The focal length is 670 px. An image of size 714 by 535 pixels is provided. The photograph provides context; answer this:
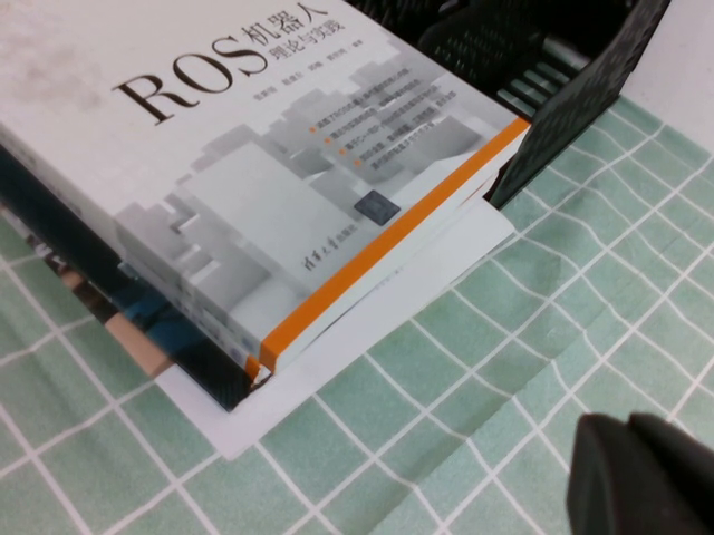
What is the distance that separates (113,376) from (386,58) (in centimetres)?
20.7

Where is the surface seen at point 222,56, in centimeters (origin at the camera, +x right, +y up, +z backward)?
(-5.9, 10.3, -31.6)

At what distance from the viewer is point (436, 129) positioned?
31.9 centimetres

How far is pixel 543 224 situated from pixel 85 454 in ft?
1.04

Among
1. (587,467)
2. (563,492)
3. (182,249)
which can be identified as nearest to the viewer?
(587,467)

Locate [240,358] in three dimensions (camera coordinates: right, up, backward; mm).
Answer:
(-42, -32, -262)

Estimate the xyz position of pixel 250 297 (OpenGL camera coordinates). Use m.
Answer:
(-0.035, -0.008, -0.240)

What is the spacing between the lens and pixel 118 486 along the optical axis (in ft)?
0.96

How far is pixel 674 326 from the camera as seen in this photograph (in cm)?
43.3

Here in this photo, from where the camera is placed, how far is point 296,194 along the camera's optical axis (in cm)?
27.3

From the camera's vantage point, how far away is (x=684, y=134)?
568 millimetres

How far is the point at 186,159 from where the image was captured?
10.69 inches

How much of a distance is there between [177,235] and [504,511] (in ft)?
0.67

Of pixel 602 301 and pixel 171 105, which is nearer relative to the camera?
pixel 171 105

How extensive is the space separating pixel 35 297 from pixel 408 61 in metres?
0.22

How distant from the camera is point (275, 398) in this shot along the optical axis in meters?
0.28

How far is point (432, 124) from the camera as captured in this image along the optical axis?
32.1 centimetres

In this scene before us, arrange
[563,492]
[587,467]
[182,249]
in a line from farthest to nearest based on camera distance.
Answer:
[563,492] → [182,249] → [587,467]

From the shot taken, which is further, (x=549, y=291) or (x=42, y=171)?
(x=549, y=291)

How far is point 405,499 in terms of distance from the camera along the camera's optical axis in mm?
314

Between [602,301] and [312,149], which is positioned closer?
[312,149]

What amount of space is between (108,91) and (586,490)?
253 mm

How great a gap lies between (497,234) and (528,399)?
92mm
